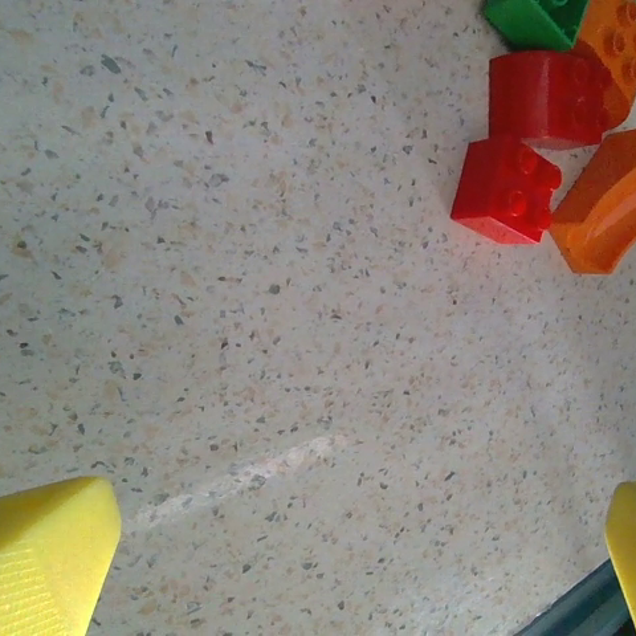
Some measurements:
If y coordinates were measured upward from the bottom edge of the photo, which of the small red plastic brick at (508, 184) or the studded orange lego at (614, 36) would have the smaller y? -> the small red plastic brick
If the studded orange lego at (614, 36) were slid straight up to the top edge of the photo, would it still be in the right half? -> yes
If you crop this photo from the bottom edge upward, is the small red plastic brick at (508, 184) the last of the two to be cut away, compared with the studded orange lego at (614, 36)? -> no
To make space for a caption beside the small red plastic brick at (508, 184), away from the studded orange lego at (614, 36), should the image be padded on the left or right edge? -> left
